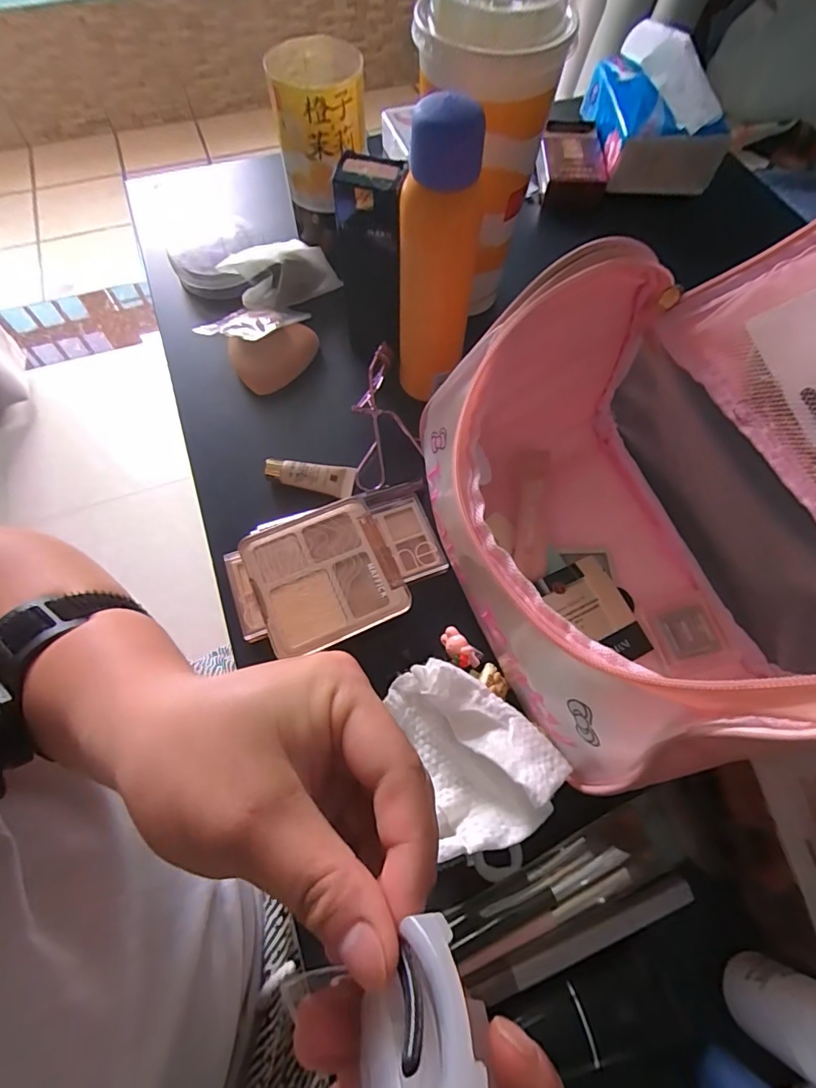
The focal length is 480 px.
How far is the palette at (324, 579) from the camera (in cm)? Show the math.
Endpoints: (258, 605), (390, 554)
Real span ≈ 8.4 cm
Apparent span = √((390 - 258)² + (605 - 554)²) = 142 px
Depth = focal length · real span / apparent span = 480 · 8.4 / 142 = 28.4 cm
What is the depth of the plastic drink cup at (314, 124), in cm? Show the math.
Endpoints: (294, 38), (331, 214)
Real span ≈ 13.4 cm
Apparent span = √((331 - 294)² + (214 - 38)²) = 180 px
Depth = focal length · real span / apparent span = 480 · 13.4 / 180 = 35.7 cm
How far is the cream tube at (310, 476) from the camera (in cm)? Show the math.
Endpoints: (264, 473), (355, 483)
Real span ≈ 6.2 cm
Apparent span = √((355 - 264)² + (483 - 473)²) = 92 px
Depth = focal length · real span / apparent span = 480 · 6.2 / 92 = 32.3 cm
